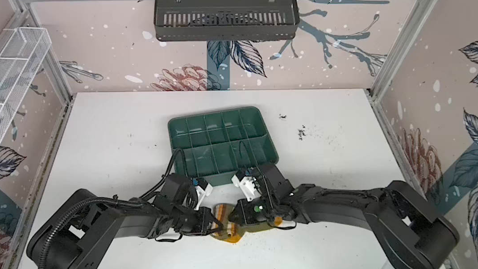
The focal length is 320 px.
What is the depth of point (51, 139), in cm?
116.2
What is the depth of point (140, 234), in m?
0.642
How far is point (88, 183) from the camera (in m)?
1.002
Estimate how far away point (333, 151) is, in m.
1.066
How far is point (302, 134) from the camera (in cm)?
110.5
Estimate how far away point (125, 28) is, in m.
1.064
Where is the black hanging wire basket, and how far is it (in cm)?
(177, 17), 95.2 cm
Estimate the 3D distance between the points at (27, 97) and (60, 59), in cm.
36.9
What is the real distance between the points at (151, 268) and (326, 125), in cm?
72.6
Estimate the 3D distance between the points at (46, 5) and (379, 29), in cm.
106.0
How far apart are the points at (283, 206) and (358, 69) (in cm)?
73.5
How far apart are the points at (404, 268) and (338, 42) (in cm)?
81.2
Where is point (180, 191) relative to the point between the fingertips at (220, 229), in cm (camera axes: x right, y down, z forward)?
-9.9, -12.6, -11.6
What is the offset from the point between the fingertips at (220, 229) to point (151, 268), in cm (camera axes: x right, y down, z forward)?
-17.7, 8.3, -5.2
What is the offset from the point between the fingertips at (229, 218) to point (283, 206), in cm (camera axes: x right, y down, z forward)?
10.3, -8.4, -19.5
